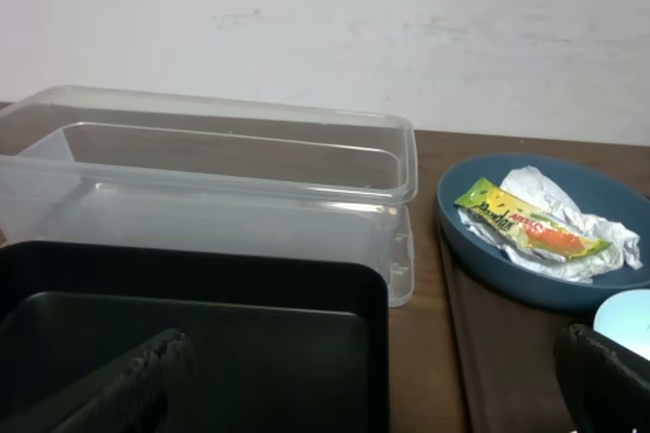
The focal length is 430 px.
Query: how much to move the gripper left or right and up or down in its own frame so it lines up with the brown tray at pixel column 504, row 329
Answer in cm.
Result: right 9.8 centimetres, down 15.3 centimetres
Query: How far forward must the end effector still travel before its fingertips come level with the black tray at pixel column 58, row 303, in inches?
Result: 6.6 inches
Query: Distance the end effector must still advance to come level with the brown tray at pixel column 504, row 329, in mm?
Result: 169 millimetres
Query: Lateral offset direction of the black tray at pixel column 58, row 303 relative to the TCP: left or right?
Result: left
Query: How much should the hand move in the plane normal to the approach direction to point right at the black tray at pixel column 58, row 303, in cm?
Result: left 22.6 centimetres, down 12.9 centimetres
